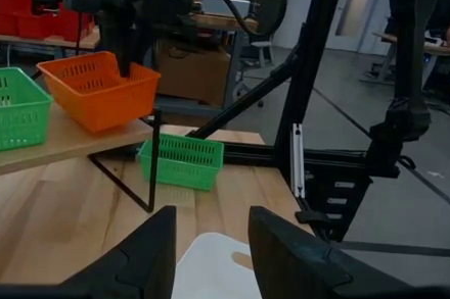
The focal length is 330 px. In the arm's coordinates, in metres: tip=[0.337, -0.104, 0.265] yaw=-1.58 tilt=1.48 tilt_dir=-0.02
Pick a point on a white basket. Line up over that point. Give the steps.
White basket: pixel (215, 285)
Where the gripper would land: below the picture
Gap right in the picture ~ 0.061 m
Gap up in the picture ~ 0.228 m
Picture right, in the arm's axes = (cos(yaw), sin(yaw)) = (cos(-1.58), sin(-1.58)) = (-0.009, -1.000)
Picture up, in the arm's axes = (-sin(yaw), cos(yaw)) = (1.000, -0.009)
Move = gap right * picture right + gap up * picture up = 0.061 * (-0.009, -1.000) + 0.228 * (1.000, -0.009) = (0.227, -0.063) m
Goal = tip + move = (0.337, -0.104) + (0.227, -0.063) = (0.564, -0.167) m
Distance to move = sqrt(0.227**2 + (-0.063)**2) = 0.236 m
Lined up to begin with (within 0.02 m)? 0.236 >= 0.02, so no
